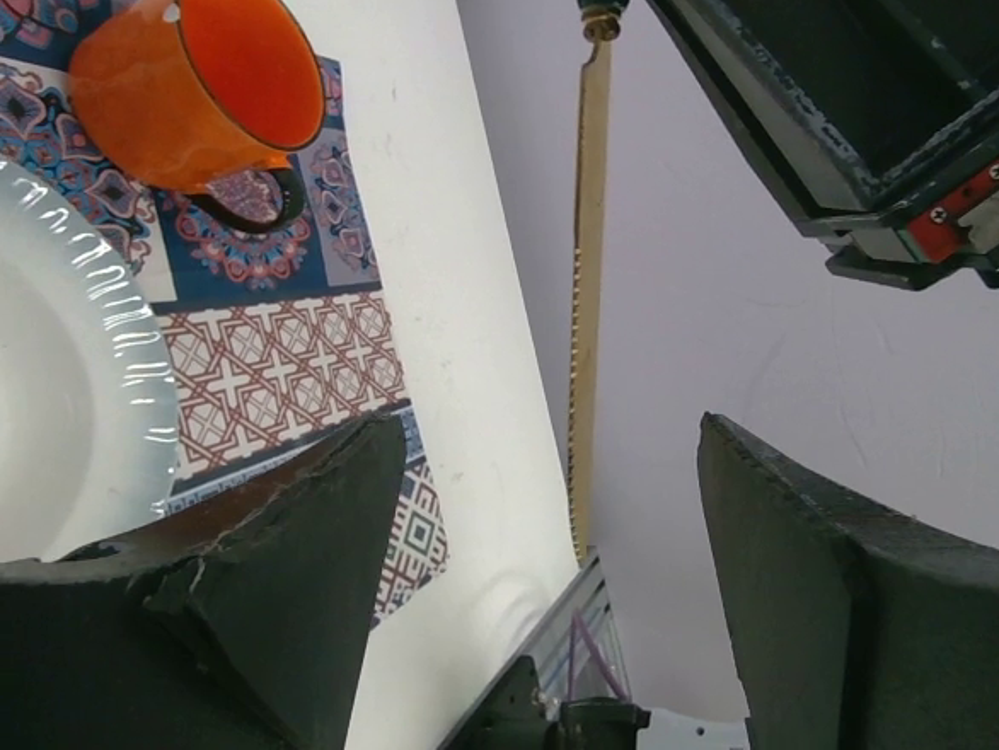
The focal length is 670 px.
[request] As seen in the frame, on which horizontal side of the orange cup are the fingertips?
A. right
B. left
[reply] A
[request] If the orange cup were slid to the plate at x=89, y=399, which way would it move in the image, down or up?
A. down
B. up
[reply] A
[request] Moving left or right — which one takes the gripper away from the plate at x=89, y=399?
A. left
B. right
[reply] B
